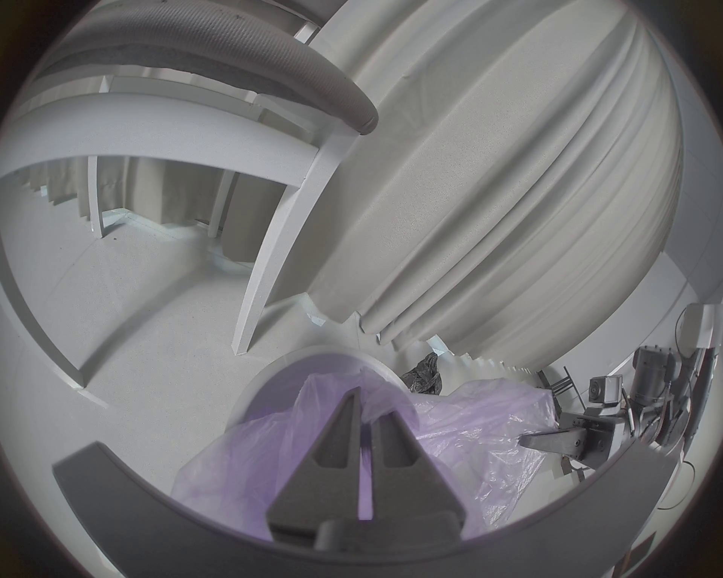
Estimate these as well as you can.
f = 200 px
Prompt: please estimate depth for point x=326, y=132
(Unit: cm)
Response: 13.3

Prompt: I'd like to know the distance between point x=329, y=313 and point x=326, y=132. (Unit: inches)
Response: 18.9

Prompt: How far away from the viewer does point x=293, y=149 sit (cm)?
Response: 12.9

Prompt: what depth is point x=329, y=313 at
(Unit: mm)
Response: 565

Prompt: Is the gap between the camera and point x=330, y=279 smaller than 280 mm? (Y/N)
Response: N

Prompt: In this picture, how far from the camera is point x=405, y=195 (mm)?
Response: 370

